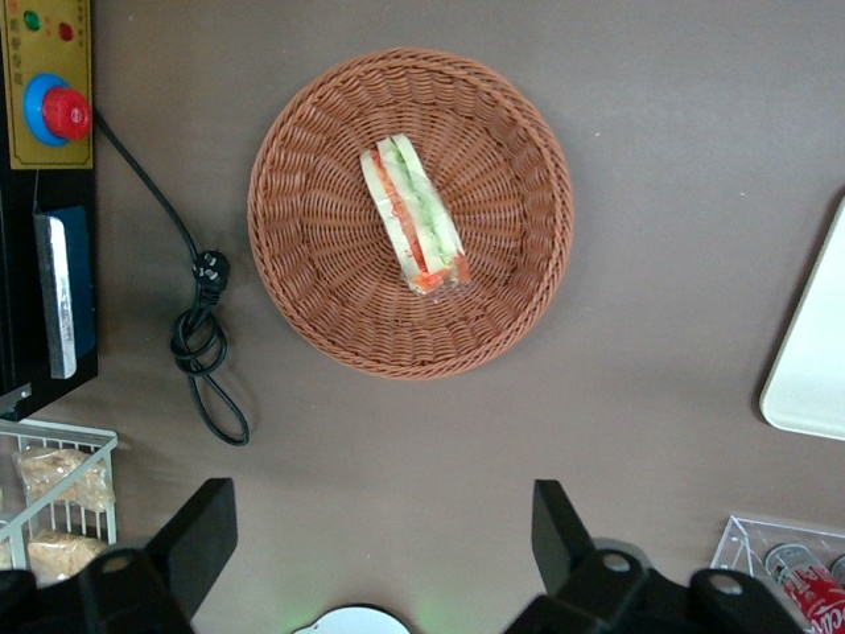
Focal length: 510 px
Q: The basket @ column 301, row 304 — how much sideways and how much up or down to line up in mm? Return JSON. Positive means right and up.
A: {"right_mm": -108, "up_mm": 15}
Q: How deep is the sandwich relative to the fingertips, in the gripper's pointing direction in mm? Return JSON.
A: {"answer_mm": 271}
Q: how much do i slide the jaws over and up or down so they're lined up on the sandwich
Answer in mm. Return JSON. Positive means right and up.
A: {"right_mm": 6, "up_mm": 94}
Q: Looking down the gripper's axis, how far ahead of the tips is the basket in mm? Return JSON.
A: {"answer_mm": 345}
